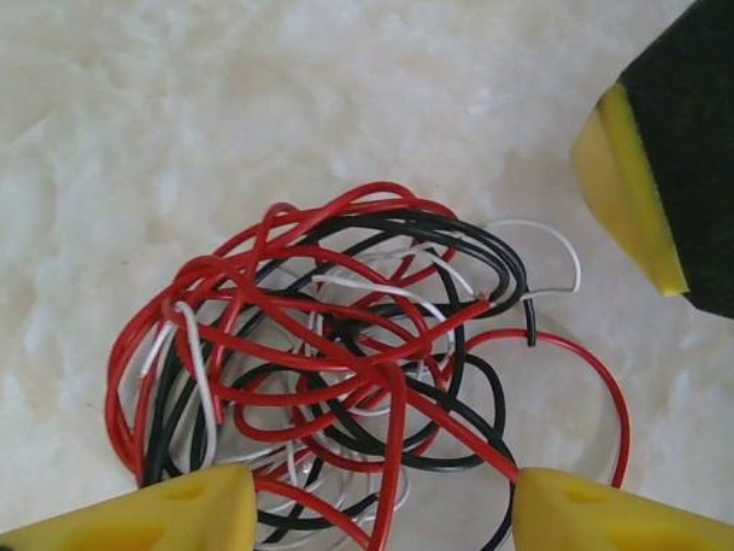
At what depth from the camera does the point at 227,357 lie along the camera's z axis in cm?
17.9

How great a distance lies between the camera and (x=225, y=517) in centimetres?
7.8

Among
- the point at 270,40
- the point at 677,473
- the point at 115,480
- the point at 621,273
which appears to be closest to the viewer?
the point at 115,480

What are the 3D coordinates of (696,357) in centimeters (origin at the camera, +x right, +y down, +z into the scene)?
(13.2, 3.3, 21.8)

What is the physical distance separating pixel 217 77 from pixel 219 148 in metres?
0.04

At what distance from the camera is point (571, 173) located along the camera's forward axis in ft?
0.81

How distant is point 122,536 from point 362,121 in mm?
202

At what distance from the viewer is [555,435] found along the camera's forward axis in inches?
7.89

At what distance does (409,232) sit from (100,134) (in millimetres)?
139

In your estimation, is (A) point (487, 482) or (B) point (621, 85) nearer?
(B) point (621, 85)

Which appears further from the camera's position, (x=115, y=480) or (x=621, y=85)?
(x=115, y=480)

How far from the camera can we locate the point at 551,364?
0.692 ft

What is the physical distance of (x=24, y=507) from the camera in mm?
174

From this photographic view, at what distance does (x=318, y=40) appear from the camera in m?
0.26

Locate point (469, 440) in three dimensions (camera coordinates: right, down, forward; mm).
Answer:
(23, 37, 125)

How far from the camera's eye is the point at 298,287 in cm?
19.8

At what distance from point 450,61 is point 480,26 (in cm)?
2.9

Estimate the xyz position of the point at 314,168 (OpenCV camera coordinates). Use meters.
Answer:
(-0.022, -0.044, 0.232)

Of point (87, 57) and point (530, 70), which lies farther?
point (530, 70)

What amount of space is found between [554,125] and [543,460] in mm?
149

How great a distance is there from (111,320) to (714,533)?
189mm

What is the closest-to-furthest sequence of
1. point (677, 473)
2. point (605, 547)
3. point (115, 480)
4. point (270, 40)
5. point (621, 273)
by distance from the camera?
point (605, 547) < point (115, 480) < point (677, 473) < point (621, 273) < point (270, 40)

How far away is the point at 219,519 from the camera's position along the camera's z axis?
7.6 cm
